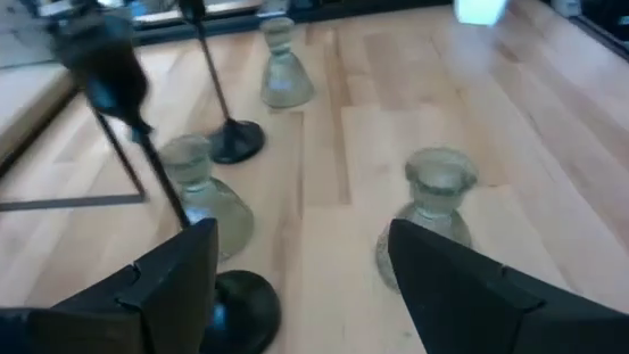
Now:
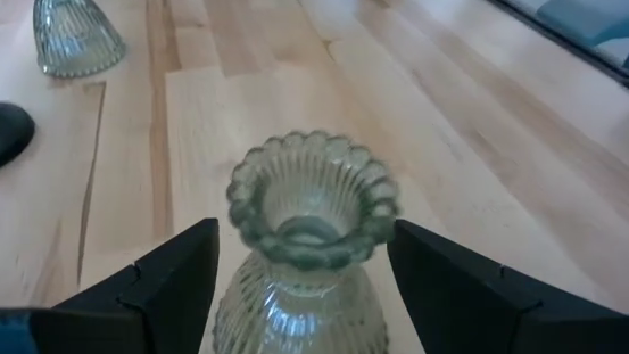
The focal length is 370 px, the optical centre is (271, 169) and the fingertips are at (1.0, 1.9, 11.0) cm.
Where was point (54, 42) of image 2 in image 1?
[274, 86]
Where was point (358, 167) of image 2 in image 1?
[462, 164]
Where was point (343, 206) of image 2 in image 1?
[455, 181]
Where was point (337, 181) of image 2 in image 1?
[452, 171]
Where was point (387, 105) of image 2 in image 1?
[502, 139]
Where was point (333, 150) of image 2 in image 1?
[452, 156]
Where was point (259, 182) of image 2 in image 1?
[419, 166]
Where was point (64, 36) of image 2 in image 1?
[281, 83]
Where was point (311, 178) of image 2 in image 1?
[441, 168]
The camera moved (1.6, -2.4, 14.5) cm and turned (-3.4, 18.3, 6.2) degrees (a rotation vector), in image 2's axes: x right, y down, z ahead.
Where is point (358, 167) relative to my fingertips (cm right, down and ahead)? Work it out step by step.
Match in image 1: (462, 164)
Lens distortion: small
With the camera's turn undone = (462, 164) rotated by (3.4, -18.3, -6.2) degrees = (328, 131)
Parallax in y = 131 - 167 = -36 px
Pixels from centre = 131 - 169 = -38 px
Depth = (focal length · move down - pixels from centre · move ahead) / parallax = (370 · (-2.4) - (-38) · 14.5) / (-36) = (-888 - (-551)) / (-36) = -337 / (-36) = 9.4 cm
Right of the camera = (x - centre x) · depth / focal length = (358 - 271) · 9.4 / 370 = 2.2 cm
Down from the camera = (y - centre y) · depth / focal length = (167 - 169) · 9.4 / 370 = -0.1 cm
Offset = (right, down, depth) - fingertips = (2.2, -0.1, 9.4) - (1.0, 1.9, 11.0) = (1.2, -2.0, -1.6) cm
If I closed now, would that point be between the fingertips? no
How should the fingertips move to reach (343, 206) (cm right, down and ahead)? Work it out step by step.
Match in image 1: (455, 181)
Lens distortion: small
With the camera's turn undone = (455, 181) rotated by (3.4, -18.3, -6.2) degrees = (323, 147)
Parallax in y = 147 - 206 = -59 px
Pixels from centre = 147 - 169 = -22 px
Depth = (focal length · move down - pixels from centre · move ahead) / parallax = (370 · (-2.4) - (-22) · 14.5) / (-59) = (-888 - (-319)) / (-59) = -569 / (-59) = 9.6 cm
Right of the camera = (x - centre x) · depth / focal length = (343 - 271) · 9.6 / 370 = 1.9 cm
Down from the camera = (y - centre y) · depth / focal length = (206 - 169) · 9.6 / 370 = 1.0 cm
Offset = (right, down, depth) - fingertips = (1.9, 1.0, 9.6) - (1.0, 1.9, 11.0) = (0.9, -0.9, -1.4) cm
If I closed now, would that point be between the fingertips? maybe
